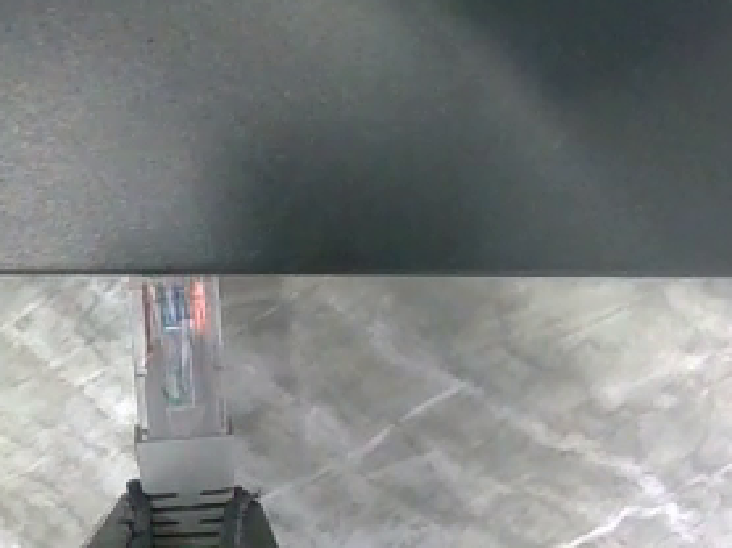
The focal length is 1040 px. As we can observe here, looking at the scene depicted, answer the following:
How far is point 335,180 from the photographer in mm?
123

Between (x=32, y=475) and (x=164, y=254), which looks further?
(x=32, y=475)

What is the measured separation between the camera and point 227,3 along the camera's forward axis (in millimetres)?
119

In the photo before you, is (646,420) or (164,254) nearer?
(164,254)

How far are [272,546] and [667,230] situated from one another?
0.059 meters

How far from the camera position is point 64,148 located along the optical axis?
120mm

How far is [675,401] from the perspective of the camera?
160mm

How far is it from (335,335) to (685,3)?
0.063m

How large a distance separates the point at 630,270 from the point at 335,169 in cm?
3.7

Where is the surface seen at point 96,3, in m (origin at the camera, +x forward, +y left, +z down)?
(0.117, 0.031, -0.030)

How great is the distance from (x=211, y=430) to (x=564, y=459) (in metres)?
0.057

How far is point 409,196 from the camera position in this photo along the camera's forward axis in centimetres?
12.4

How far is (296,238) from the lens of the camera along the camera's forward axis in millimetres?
124

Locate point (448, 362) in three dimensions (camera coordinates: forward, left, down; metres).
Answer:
(0.156, -0.012, 0.013)

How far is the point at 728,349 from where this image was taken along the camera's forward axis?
15.9cm

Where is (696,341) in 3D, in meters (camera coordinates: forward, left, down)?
(0.158, -0.048, 0.010)

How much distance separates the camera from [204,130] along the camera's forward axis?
0.398 feet

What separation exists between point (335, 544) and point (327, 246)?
58 mm

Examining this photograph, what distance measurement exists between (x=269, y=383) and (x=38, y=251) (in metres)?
0.045

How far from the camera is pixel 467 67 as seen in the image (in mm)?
122

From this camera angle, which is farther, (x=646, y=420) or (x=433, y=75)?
(x=646, y=420)
